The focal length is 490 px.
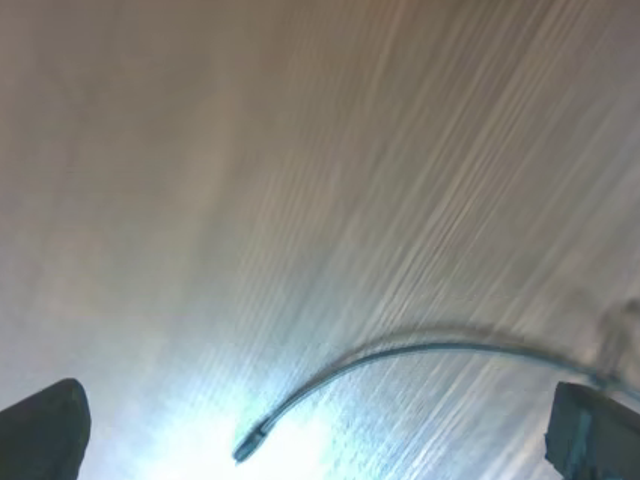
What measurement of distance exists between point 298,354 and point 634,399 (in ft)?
0.473

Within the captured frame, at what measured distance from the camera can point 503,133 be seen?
19.2cm

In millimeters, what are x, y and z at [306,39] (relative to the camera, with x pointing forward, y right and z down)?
(214, -6, -89)

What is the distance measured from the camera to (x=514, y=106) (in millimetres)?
189

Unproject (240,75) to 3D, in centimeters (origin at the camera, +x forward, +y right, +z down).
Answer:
(22.8, -3.7, -7.7)

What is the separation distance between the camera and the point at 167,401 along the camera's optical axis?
27.7cm

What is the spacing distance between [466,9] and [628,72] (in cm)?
6.4

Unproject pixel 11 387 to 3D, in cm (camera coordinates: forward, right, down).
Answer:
(32.3, -20.3, 9.7)

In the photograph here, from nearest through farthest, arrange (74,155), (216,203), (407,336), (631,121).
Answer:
(631,121) < (407,336) < (216,203) < (74,155)

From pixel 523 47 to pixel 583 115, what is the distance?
35mm

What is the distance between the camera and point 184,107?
241mm

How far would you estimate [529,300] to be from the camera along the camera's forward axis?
19.9 cm

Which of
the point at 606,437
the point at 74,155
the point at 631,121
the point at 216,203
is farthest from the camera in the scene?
the point at 74,155

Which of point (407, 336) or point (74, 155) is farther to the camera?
point (74, 155)

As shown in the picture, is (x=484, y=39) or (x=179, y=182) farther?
(x=179, y=182)

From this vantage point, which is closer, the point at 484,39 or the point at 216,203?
the point at 484,39

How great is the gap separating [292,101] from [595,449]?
180 millimetres

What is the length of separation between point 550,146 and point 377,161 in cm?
6.9

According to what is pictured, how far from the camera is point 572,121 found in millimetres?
183

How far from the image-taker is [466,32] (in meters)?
0.190

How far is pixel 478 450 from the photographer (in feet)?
0.715

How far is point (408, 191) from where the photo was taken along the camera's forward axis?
209 millimetres

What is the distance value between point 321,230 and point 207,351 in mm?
94
